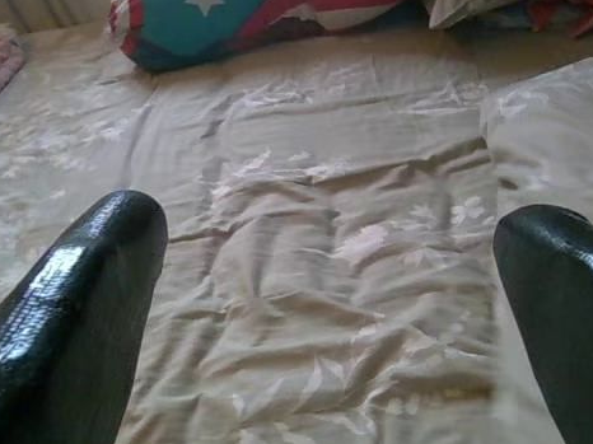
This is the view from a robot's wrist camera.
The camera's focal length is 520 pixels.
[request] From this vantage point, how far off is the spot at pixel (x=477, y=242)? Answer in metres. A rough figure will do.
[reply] About 0.54 m.
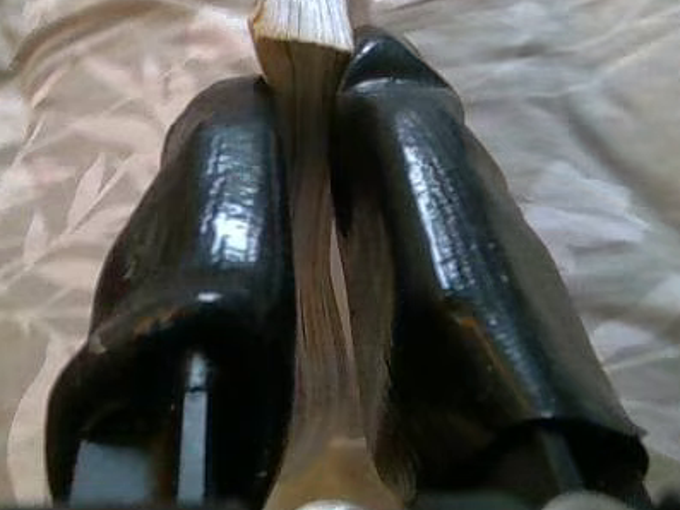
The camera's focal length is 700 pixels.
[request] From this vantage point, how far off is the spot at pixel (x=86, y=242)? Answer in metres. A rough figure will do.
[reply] About 0.28 m.
